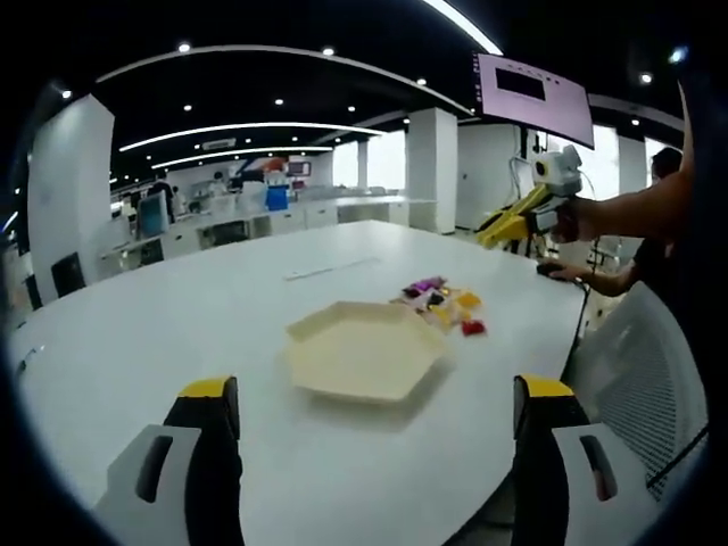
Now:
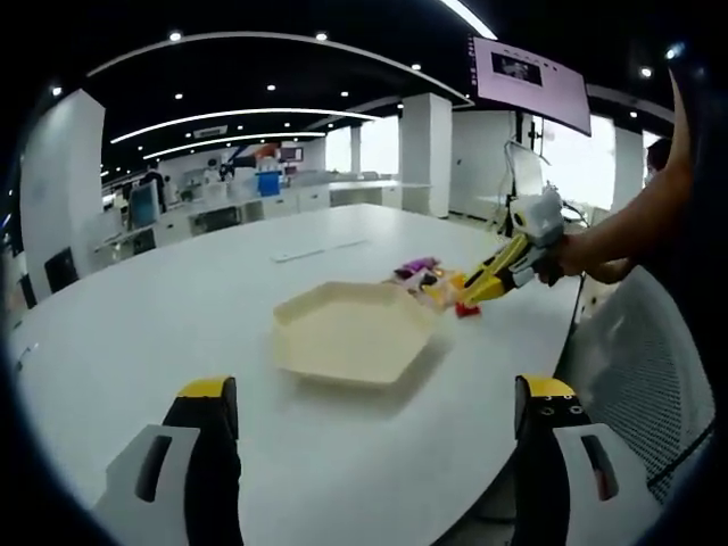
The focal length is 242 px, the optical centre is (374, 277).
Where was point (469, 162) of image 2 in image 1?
[474, 176]
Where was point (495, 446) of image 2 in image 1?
[497, 457]
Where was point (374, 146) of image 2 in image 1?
[381, 161]
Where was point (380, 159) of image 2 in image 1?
[386, 175]
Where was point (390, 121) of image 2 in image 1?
[396, 136]
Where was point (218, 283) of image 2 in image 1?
[229, 299]
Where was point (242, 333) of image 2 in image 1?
[255, 350]
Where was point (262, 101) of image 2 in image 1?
[270, 115]
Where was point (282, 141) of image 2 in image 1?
[290, 155]
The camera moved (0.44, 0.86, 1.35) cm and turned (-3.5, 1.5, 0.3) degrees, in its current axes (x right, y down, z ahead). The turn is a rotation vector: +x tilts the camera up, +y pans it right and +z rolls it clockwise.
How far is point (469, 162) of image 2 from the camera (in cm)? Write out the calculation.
Match in image 1: (474, 176)
Lens distortion: too large to triangulate
Estimated depth ≈ 434.8 cm
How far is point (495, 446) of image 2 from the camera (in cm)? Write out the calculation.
Match in image 1: (497, 457)
Lens distortion: too large to triangulate
Estimated depth ≈ 16.0 cm
